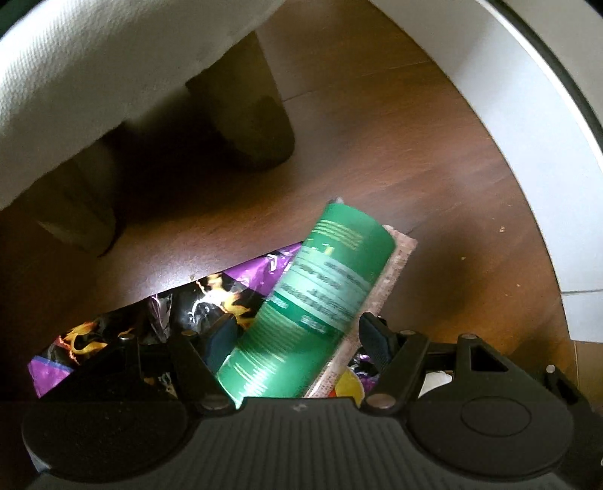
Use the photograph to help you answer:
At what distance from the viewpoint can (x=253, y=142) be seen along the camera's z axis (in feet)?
0.559

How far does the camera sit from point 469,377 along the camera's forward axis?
0.062 metres

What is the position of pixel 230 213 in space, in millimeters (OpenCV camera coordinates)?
(-48, -27, 189)

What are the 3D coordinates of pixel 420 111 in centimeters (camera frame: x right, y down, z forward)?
(10.3, -12.2, 20.7)

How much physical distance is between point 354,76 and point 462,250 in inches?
6.69

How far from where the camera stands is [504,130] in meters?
0.186

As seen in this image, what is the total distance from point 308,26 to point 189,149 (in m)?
0.168

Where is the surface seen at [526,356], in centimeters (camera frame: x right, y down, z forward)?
(21.4, 9.8, 19.0)

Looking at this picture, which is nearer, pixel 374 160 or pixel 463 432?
pixel 463 432

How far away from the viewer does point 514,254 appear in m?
0.200

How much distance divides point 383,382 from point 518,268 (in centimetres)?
22.0

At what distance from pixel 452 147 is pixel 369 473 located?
0.242 meters

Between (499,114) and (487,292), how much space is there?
0.156m

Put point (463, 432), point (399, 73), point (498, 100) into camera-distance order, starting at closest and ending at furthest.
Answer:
point (463, 432), point (498, 100), point (399, 73)

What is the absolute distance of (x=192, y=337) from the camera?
0.097 metres

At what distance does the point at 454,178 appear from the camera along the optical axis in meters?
0.202

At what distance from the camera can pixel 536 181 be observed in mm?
180

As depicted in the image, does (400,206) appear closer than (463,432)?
No

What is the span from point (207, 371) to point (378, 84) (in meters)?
0.243

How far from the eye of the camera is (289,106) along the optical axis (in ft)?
0.650

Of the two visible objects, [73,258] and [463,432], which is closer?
[463,432]

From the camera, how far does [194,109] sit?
19.7 centimetres

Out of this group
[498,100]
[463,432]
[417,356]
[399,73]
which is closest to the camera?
[463,432]
